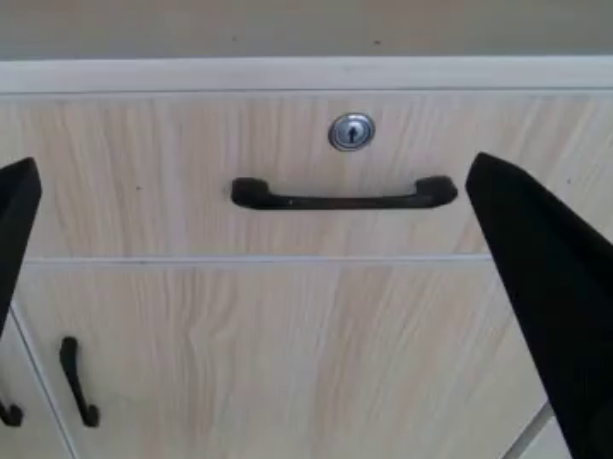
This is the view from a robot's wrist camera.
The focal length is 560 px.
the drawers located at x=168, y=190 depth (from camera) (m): 0.324
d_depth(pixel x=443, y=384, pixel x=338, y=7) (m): 0.250
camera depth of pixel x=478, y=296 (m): 0.470
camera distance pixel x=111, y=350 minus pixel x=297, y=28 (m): 0.144
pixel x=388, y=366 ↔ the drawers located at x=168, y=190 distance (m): 0.302
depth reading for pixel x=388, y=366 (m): 0.537
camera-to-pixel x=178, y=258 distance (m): 0.374
